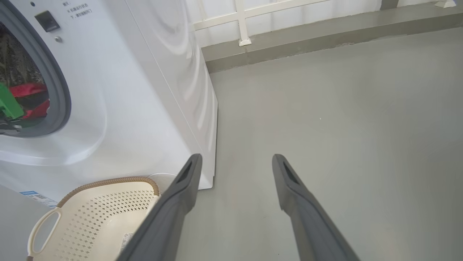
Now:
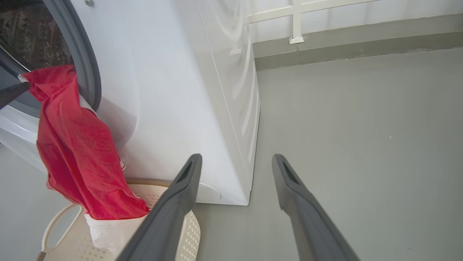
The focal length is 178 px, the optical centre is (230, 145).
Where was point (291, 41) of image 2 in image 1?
[240, 43]
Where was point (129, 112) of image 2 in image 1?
[98, 120]
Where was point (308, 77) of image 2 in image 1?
[257, 75]
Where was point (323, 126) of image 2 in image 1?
[270, 115]
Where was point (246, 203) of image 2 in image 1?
[210, 186]
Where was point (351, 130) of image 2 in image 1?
[291, 116]
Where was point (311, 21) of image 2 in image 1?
[256, 24]
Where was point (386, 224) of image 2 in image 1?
[316, 183]
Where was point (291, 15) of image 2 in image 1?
[236, 20]
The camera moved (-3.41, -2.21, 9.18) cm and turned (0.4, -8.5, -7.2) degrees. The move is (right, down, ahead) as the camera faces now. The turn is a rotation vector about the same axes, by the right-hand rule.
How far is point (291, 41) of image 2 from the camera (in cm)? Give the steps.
Same point in image 1: (240, 43)
Lens distortion: small
Without the rotation = (240, 43) rotated by (-0.4, 8.5, 7.2) degrees = (280, 46)
Parallax in x = 280 - 291 = -11 px
Pixels from centre = 280 - 230 = 50 px
Depth = (focal length * move right - pixels from centre * move ahead) / parallax = (178 * (-3.41) - 50 * 9.18) / (-11) = (-606.98 - 459) / (-11) = -1065.98 / (-11) = 96.9 cm
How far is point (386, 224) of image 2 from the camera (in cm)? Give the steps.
Same point in image 1: (316, 183)
Lens distortion: too large to triangulate
Depth by eye ~ 35.7 cm
